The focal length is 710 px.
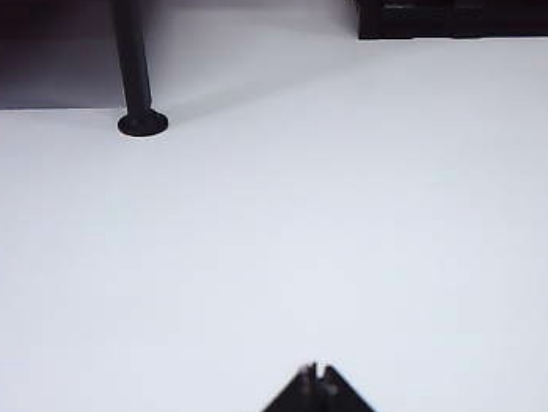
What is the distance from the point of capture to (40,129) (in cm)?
43.3

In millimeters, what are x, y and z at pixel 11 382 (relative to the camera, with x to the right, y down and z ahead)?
(-96, 65, 267)

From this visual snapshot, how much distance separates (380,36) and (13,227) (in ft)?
1.04

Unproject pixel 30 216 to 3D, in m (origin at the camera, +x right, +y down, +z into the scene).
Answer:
(-0.119, 0.005, 0.358)

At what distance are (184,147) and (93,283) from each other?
124mm

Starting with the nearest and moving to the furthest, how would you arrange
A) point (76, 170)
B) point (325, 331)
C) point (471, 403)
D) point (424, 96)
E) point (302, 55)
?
point (471, 403)
point (325, 331)
point (76, 170)
point (424, 96)
point (302, 55)

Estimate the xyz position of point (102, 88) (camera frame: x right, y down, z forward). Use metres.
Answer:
(-0.111, -0.076, 0.478)

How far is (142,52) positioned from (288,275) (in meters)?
0.17

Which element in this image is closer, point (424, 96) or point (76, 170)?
point (76, 170)

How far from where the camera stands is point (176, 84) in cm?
48.4

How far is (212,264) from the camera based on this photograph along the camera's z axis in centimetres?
32.2

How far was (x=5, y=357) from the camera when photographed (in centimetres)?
27.8

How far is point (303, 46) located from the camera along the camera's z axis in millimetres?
537

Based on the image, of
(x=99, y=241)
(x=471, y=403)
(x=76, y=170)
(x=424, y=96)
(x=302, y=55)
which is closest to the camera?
(x=471, y=403)

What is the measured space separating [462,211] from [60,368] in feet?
0.66

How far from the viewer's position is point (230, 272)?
0.32 meters

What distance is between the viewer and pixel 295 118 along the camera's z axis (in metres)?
0.44

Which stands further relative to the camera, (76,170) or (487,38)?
(487,38)

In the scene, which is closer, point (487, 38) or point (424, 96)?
point (424, 96)

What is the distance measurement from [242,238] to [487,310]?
11.8cm

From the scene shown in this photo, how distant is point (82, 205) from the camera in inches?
14.37

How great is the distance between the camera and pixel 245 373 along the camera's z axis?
26.7 centimetres

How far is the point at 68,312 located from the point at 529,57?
14.84 inches
